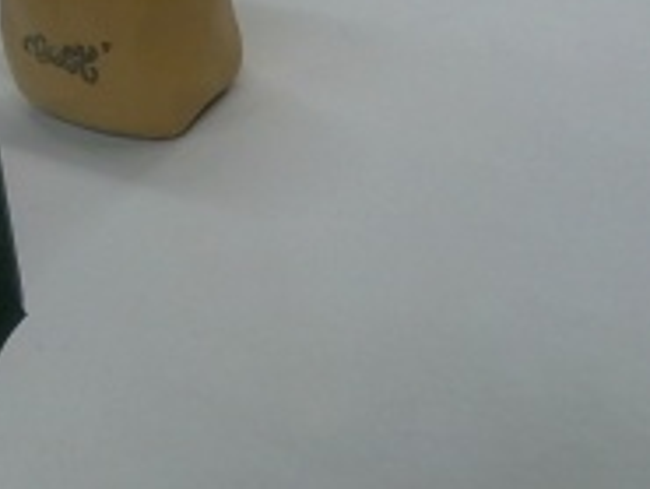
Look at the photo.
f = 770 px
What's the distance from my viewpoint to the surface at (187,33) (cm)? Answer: The camera is separated from the surface at (187,33) by 25.0 cm.
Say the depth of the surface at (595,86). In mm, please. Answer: The estimated depth of the surface at (595,86) from the camera is 287 mm.
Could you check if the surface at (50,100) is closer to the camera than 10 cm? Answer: no
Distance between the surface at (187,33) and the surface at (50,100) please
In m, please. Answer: The real-world distance between the surface at (187,33) and the surface at (50,100) is approximately 0.058 m.
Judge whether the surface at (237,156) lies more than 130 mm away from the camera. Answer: yes
